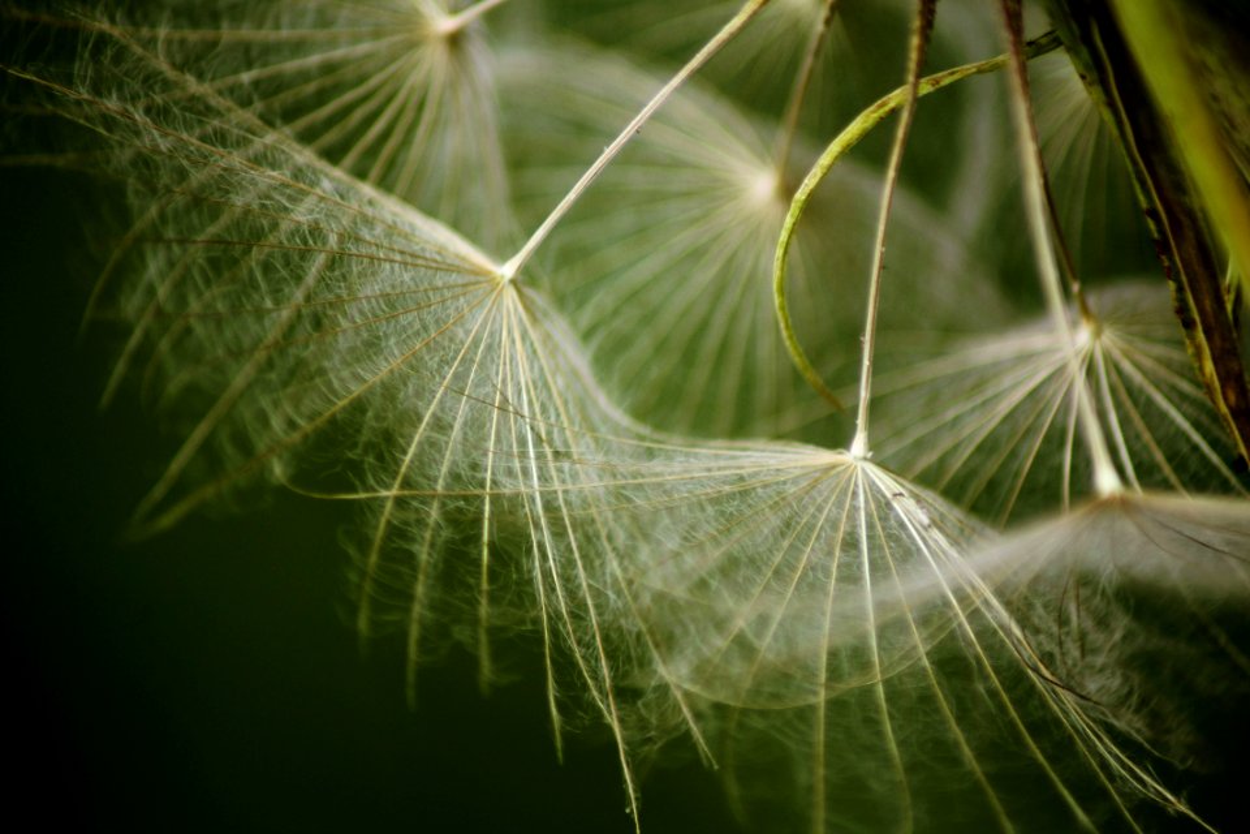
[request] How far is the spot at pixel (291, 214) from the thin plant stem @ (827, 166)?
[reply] It's about 2.9 cm.
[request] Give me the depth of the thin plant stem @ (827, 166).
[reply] Approximately 4.2 cm.
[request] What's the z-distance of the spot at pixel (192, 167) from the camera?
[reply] 5.0 cm, roughly.
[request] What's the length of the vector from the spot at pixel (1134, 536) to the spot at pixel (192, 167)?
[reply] Close to 5.7 cm.
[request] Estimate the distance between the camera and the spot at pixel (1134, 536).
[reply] Looks like 5.5 cm.
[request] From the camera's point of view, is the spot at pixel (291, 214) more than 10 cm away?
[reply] Nope.
